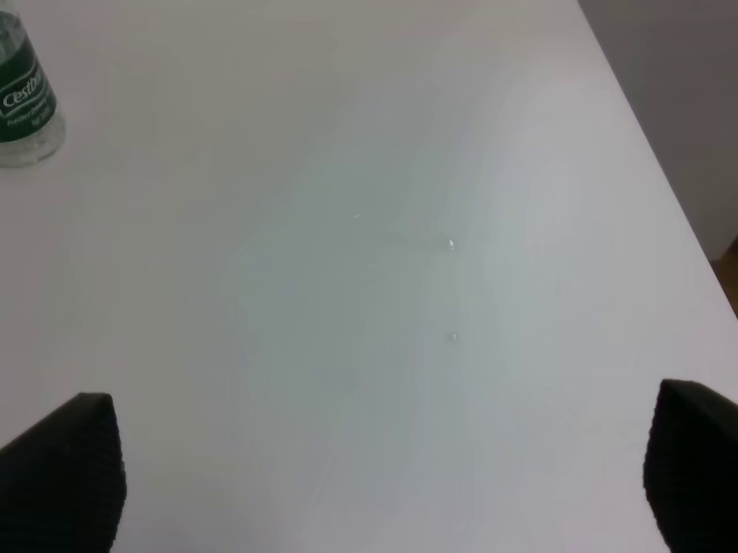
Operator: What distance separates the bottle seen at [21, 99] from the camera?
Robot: Roughly 36.7 cm.
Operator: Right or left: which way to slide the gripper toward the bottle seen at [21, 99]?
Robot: Left.
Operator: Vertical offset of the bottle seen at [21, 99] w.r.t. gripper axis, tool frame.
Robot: Looks like 1.7 cm up.
